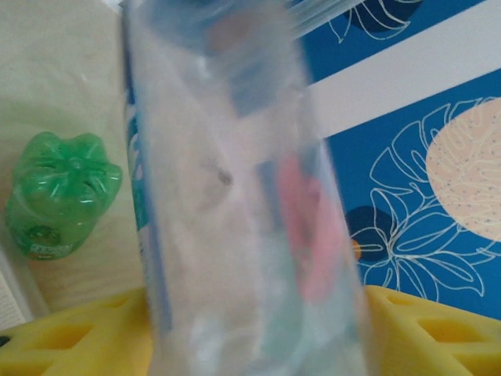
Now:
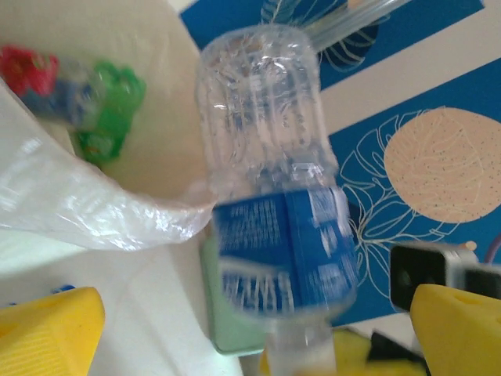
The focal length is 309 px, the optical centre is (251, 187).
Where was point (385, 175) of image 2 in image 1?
[426, 180]
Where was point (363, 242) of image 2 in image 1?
[394, 257]
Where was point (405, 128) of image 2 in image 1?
[457, 122]
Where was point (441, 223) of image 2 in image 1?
[492, 242]
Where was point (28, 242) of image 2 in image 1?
out of view
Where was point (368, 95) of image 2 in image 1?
[411, 74]
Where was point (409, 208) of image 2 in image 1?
[454, 222]
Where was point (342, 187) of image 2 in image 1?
[371, 191]
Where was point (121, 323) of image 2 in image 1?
out of view
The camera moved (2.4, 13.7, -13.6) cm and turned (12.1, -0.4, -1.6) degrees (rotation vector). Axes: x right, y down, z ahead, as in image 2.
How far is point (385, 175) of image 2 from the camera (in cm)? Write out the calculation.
In image 1: (426, 180)
Lens distortion: small
Corrected for the turn = (426, 180) rotated by (-12.1, 0.4, 1.6) degrees = (432, 251)
Parallax in y = 251 - 175 = 76 px
Pixels from centre = 251 - 187 = 64 px
Depth = (focal length * move down - pixels from centre * move ahead) / parallax = (309 * 13.7 - 64 * (-13.6)) / 76 = (4233.3 - (-870.4)) / 76 = 5103.7 / 76 = 67.2 cm
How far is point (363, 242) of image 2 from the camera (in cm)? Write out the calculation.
In image 1: (394, 257)
Lens distortion: small
Corrected for the turn = (394, 257) rotated by (-12.1, 0.4, 1.6) degrees = (405, 335)
Parallax in y = 335 - 242 = 93 px
Pixels from centre = 335 - 187 = 148 px
Depth = (focal length * move down - pixels from centre * move ahead) / parallax = (309 * 13.7 - 148 * (-13.6)) / 93 = (4233.3 - (-2012.8)) / 93 = 6246.1 / 93 = 67.2 cm
